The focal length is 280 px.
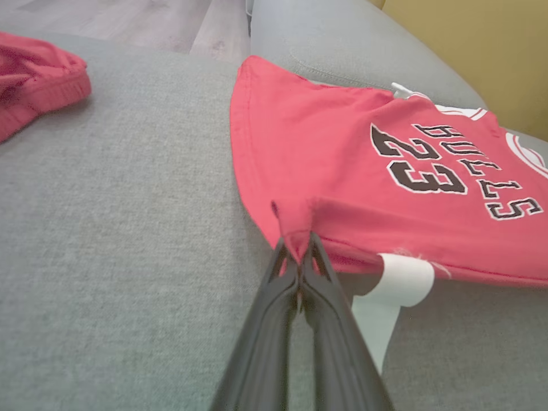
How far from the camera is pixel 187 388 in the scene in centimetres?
12.0

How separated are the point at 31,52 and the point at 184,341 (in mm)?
218

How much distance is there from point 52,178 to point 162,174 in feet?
0.201

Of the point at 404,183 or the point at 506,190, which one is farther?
the point at 506,190

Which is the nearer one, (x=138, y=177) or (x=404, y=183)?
(x=138, y=177)

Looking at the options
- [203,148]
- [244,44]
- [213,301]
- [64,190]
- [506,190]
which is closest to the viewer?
[213,301]

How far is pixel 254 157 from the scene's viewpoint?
0.696 ft

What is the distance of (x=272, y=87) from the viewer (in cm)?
30.3

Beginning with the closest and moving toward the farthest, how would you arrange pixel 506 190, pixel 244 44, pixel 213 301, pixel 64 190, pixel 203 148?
pixel 213 301 < pixel 64 190 < pixel 203 148 < pixel 506 190 < pixel 244 44

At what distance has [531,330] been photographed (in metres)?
0.172

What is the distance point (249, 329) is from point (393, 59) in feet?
2.397

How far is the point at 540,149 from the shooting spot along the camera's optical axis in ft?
1.440

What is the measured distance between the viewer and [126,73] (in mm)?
279

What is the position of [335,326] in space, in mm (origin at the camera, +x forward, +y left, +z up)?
(65, -15, -29)

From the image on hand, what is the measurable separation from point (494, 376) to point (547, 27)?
0.849 m

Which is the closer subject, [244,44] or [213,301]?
[213,301]

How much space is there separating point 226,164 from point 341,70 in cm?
45.3

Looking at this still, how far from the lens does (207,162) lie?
0.683 ft

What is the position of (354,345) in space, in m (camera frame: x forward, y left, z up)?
(0.060, -0.018, -0.031)

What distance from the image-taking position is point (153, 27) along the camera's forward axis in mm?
1387

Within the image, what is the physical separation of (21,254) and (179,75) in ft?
0.731

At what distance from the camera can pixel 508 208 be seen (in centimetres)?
24.3

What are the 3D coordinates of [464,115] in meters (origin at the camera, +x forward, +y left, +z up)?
(0.395, -0.284, 0.135)
